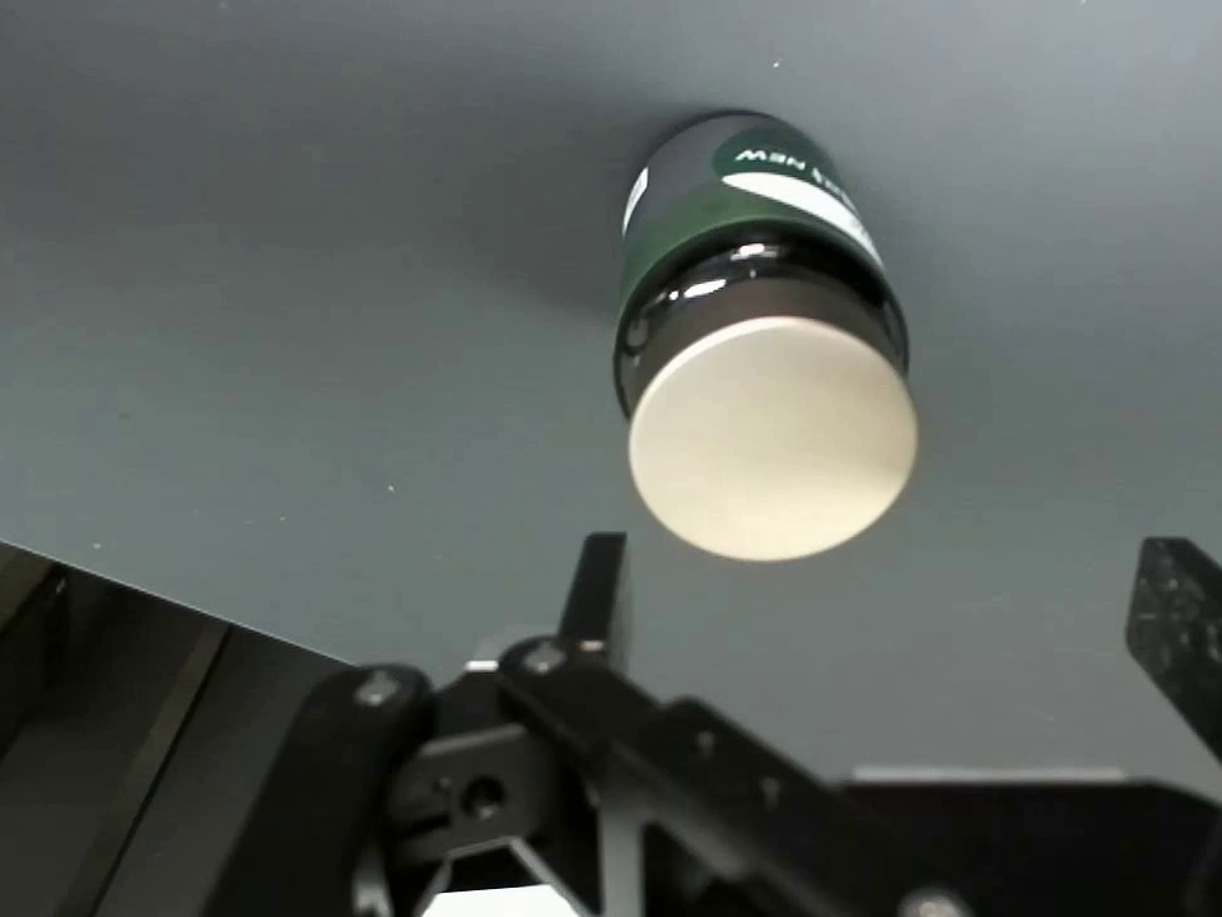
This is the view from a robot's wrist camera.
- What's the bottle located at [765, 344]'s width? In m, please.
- About 0.061 metres.
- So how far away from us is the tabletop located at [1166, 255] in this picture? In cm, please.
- The tabletop located at [1166, 255] sits about 28.6 centimetres away.
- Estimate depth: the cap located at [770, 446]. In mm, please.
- Roughly 175 millimetres.
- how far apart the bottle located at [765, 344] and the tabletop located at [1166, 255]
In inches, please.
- Somewhere around 7.2 inches.
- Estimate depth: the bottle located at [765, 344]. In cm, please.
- Its depth is about 16.5 centimetres.
